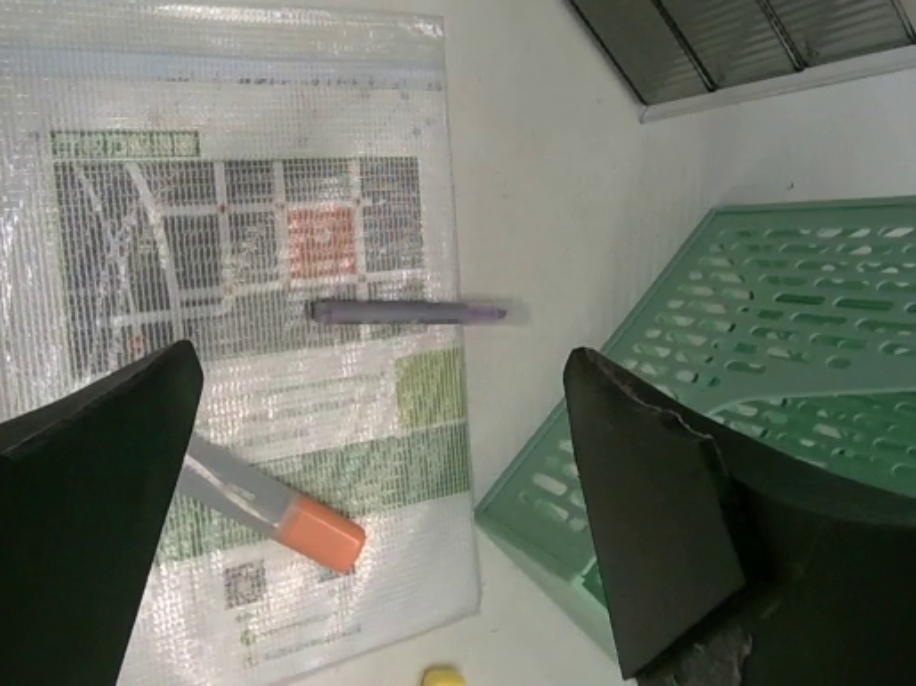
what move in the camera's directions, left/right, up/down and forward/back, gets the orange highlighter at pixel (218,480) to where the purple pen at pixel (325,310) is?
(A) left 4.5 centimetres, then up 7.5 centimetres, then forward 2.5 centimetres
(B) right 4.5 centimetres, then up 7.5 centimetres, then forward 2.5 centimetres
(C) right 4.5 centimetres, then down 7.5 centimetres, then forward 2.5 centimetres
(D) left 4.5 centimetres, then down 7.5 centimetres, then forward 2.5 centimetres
B
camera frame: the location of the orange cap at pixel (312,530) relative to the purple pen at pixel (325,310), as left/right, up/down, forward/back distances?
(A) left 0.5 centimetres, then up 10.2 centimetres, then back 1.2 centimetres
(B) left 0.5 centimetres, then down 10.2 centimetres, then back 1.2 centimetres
B
